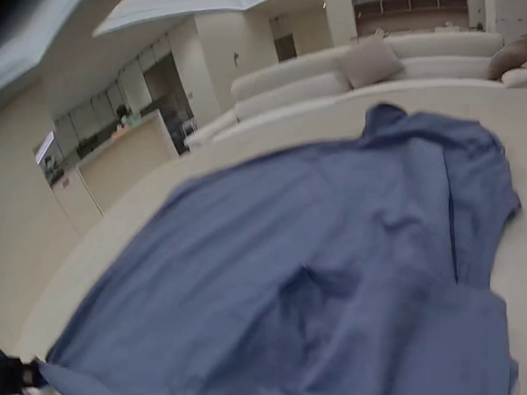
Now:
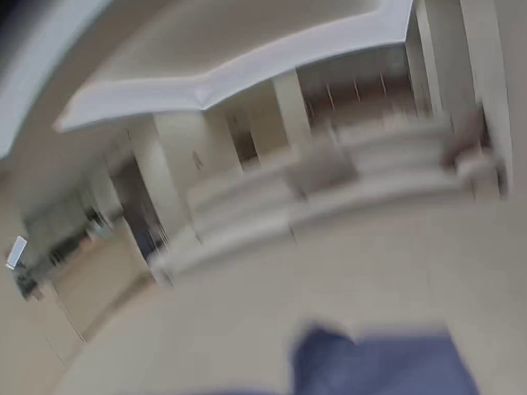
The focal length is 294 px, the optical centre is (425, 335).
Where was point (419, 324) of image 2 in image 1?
[458, 122]
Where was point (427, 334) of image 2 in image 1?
[464, 125]
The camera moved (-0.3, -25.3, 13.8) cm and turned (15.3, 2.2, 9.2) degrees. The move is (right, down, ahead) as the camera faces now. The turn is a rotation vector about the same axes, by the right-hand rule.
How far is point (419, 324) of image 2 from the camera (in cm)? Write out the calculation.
Same point in image 1: (458, 122)
Lens distortion: too large to triangulate
Depth by eye: about 40.6 cm
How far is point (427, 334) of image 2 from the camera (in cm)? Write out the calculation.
Same point in image 1: (464, 125)
Lens distortion: too large to triangulate
Depth by eye: about 38.6 cm
